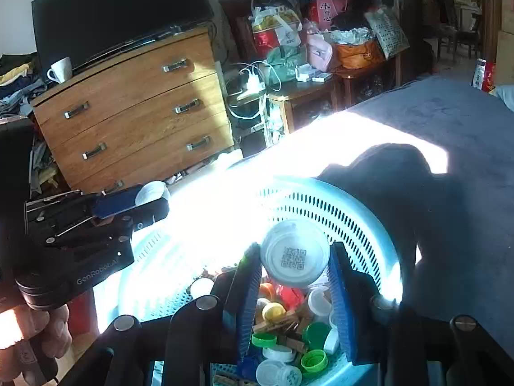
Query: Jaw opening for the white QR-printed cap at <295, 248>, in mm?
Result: Around 29 millimeters.
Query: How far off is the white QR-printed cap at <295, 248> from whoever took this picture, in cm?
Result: Around 11.6 centimeters.
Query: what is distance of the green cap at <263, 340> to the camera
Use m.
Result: Around 0.281 meters.
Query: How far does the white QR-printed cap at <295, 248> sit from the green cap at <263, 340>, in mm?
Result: Around 230 millimeters.
